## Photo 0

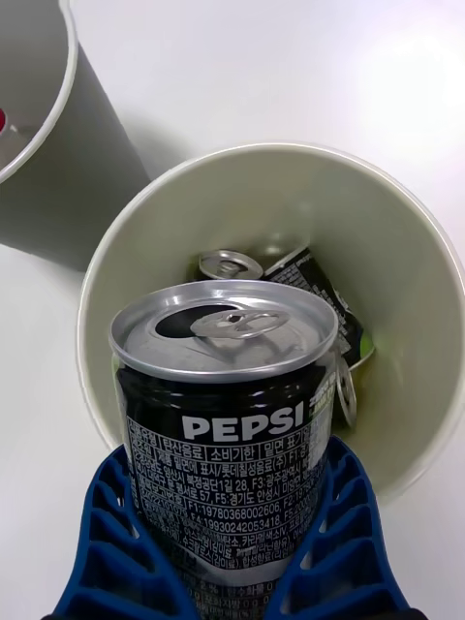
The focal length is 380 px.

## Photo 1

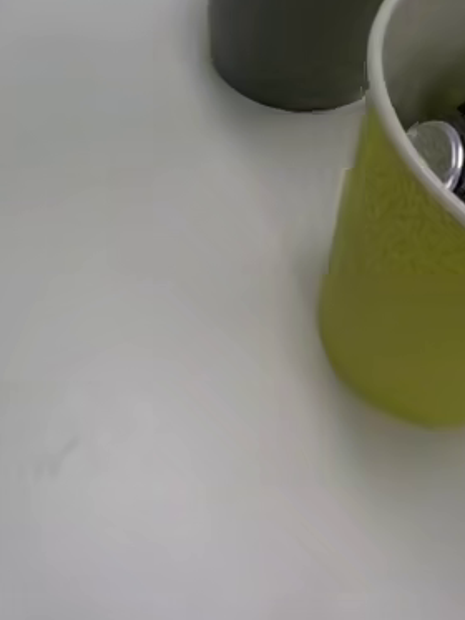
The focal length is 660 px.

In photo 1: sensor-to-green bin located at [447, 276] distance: 271 mm
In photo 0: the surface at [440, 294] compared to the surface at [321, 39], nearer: the surface at [440, 294]
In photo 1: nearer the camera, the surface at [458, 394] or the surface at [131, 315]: the surface at [458, 394]
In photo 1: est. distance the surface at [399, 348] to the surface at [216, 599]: 176 mm
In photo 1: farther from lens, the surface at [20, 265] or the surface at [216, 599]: the surface at [20, 265]
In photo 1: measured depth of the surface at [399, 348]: 357 mm
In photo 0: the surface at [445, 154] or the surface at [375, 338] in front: the surface at [375, 338]
